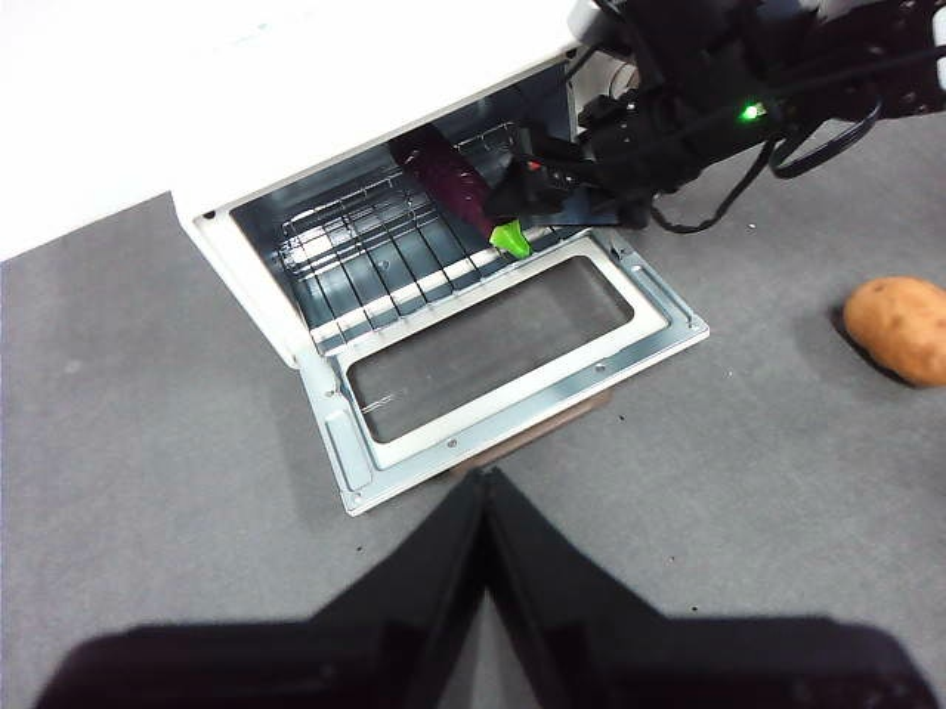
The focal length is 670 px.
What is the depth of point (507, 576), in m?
0.092
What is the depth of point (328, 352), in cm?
55.7
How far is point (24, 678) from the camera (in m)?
0.483
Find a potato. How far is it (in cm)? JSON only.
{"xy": [895, 316], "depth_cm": 46.0}
